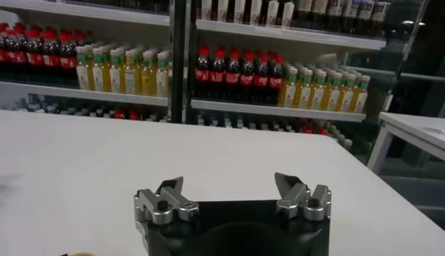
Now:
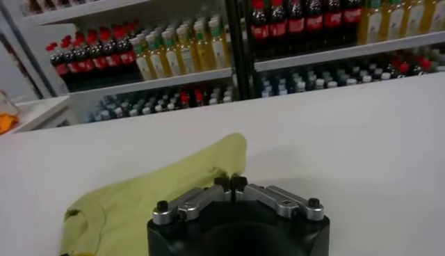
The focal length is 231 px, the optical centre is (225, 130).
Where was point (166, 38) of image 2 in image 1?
[113, 56]
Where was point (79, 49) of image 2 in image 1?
[13, 39]
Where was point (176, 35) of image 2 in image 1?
[124, 56]
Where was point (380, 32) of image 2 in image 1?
[294, 101]
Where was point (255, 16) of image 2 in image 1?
[199, 61]
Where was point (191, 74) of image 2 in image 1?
[131, 94]
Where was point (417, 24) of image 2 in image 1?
[319, 101]
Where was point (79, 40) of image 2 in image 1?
[17, 30]
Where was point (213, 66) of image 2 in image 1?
[153, 93]
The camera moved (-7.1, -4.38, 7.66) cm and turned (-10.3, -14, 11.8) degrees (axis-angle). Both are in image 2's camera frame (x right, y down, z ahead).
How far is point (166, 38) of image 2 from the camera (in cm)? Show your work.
Match in image 1: (113, 56)
Lens distortion: small
Without the rotation = (113, 56) rotated by (10.3, 14, -11.8) degrees = (155, 35)
Disparity in x = 155 - 166 = -11 px
Pixels from centre = 155 - 225 = -70 px
Depth = (focal length * move right - pixels from centre * move ahead) / disparity = (231 * (-7.1) - (-70) * 7.66) / (-11) = (-1640.1 - (-536.2)) / (-11) = -1103.9 / (-11) = 100.4 cm
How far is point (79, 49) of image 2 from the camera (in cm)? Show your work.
Match in image 1: (13, 39)
Lens distortion: small
Without the rotation = (13, 39) rotated by (10.3, 14, -11.8) degrees = (74, 45)
Disparity in x = 74 - 79 = -5 px, too small to triangulate
Estimated depth ~ 106.8 cm
